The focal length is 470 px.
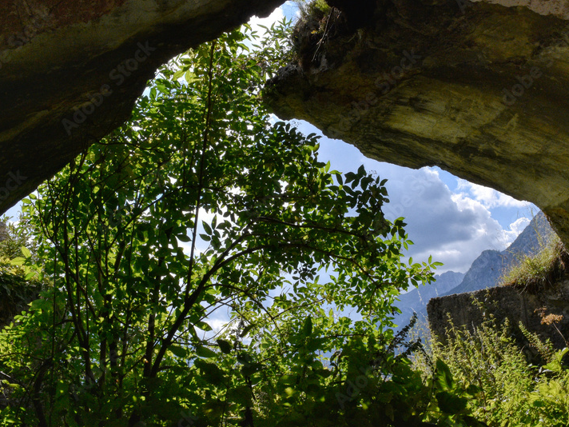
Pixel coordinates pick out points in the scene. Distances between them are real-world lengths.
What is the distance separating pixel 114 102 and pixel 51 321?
50.6 inches

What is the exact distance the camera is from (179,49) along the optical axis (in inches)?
101

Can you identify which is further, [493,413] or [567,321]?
[567,321]

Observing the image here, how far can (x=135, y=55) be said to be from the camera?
2.38 m

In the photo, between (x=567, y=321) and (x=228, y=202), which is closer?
(x=228, y=202)

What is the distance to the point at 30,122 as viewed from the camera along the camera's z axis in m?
2.40

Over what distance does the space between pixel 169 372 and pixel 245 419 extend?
0.63 metres

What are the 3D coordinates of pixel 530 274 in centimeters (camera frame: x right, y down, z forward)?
(400, 100, 741)

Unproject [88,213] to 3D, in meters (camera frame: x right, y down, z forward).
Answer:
(-1.07, 0.00, 2.69)

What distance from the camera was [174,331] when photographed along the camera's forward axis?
2448mm

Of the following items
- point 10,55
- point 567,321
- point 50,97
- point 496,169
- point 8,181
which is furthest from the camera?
point 567,321

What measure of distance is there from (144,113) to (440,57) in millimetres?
2412

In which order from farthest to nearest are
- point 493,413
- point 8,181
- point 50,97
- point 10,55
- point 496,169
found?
point 496,169
point 493,413
point 8,181
point 50,97
point 10,55

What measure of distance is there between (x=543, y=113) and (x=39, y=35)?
3789 mm

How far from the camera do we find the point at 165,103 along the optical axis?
2.96 meters

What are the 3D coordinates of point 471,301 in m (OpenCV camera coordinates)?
(3.23, 1.51, 7.90)

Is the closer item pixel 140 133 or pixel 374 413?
pixel 374 413

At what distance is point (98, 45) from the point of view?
2.13 meters

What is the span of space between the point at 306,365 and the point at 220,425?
0.49 metres

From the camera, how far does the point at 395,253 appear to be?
9.63 feet

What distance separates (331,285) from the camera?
3150mm

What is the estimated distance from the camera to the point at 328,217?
115 inches

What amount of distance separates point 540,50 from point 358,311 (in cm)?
243
